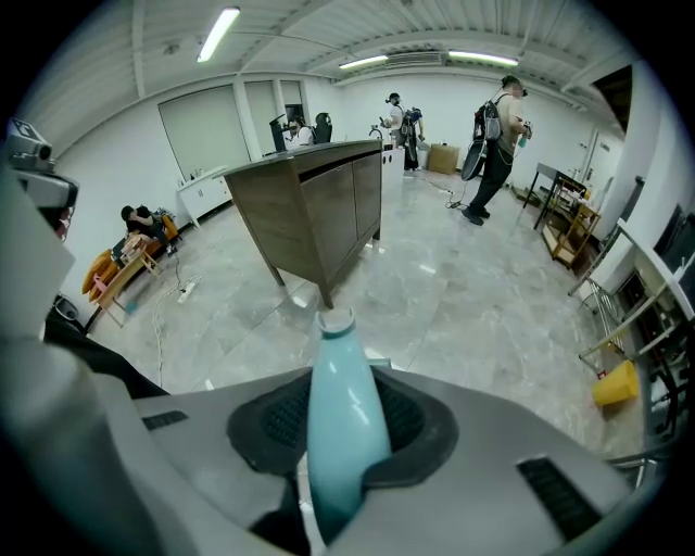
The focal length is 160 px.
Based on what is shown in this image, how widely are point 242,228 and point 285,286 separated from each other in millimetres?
1461

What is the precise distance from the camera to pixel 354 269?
4.010 ft

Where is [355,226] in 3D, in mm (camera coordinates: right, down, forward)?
(48, -356, 962)

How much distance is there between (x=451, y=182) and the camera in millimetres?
2895

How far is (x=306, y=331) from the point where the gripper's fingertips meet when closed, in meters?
0.854

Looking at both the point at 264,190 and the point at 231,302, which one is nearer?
the point at 264,190

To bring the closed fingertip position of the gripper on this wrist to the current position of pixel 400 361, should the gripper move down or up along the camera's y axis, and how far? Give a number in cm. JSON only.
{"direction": "down", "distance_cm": 34.2}

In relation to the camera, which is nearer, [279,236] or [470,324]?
[279,236]

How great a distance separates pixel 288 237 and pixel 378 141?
32.59 inches

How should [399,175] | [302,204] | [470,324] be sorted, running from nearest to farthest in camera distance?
[302,204] < [470,324] < [399,175]

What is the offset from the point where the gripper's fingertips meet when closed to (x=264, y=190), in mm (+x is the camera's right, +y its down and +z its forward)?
(-323, -429, 453)

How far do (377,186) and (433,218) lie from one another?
1106mm

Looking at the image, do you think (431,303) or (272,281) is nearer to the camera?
(431,303)

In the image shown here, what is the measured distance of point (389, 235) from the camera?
60.64 inches

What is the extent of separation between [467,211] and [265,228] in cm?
249.7

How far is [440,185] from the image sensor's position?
2.744 m

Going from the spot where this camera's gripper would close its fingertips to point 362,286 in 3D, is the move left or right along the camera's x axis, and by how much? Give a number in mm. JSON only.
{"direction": "right", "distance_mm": 106}

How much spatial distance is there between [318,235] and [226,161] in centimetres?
434.2

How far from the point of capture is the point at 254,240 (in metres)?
0.885

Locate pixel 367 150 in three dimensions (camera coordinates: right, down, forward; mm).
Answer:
(112, -756, 767)

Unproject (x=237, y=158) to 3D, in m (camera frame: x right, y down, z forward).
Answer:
(-2.665, -3.075, 2.941)

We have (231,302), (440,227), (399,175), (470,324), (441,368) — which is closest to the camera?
(441,368)

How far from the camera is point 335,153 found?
1.849ft

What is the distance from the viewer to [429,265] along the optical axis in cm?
123.2

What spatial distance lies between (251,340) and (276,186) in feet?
2.764

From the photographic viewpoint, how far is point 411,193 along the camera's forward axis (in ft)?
7.783

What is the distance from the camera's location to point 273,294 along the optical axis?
110.6cm
